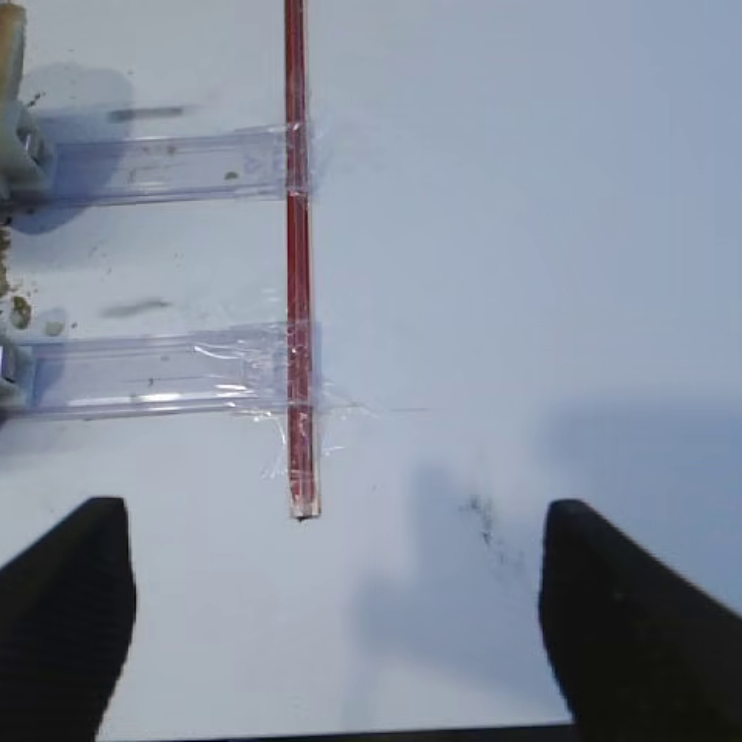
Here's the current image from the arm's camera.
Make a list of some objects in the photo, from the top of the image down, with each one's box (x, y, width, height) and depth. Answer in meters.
red plastic strip: [284, 0, 36, 519], 0.308 m
clear plastic rail: [6, 127, 289, 80], 0.371 m

